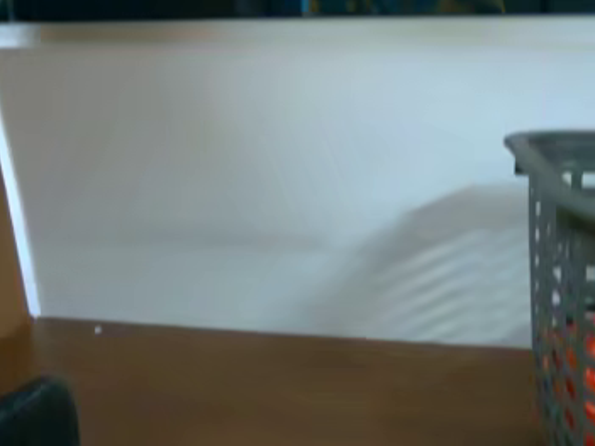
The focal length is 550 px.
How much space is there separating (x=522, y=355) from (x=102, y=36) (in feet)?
2.067

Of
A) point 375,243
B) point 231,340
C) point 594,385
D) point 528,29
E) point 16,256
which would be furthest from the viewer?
point 16,256

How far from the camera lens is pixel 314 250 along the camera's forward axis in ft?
2.246

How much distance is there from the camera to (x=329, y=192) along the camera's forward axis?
659 mm

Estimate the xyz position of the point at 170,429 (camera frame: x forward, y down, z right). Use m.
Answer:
(0.555, 0.200, -0.120)

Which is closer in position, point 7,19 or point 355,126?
point 355,126

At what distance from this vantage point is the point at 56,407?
92 mm

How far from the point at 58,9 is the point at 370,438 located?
63.8cm

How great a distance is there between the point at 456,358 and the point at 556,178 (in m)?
0.377

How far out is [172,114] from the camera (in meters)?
0.683

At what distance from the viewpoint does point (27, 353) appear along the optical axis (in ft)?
2.355

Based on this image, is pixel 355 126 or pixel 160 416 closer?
pixel 160 416

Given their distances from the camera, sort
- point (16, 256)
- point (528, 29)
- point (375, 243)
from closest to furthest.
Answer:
point (528, 29)
point (375, 243)
point (16, 256)

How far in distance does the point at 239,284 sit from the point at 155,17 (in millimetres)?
349

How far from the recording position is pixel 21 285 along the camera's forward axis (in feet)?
2.602

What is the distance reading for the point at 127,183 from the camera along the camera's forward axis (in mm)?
726

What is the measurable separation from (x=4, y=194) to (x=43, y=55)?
188 millimetres

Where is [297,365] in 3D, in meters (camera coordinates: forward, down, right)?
(0.647, 0.165, 0.002)

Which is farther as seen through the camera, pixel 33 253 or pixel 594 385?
pixel 33 253

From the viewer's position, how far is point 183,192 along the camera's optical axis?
70.9 cm

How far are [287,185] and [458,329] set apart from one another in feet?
0.901

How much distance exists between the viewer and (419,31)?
0.581m

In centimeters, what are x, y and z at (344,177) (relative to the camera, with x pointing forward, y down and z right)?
(64.8, -5.4, 5.8)
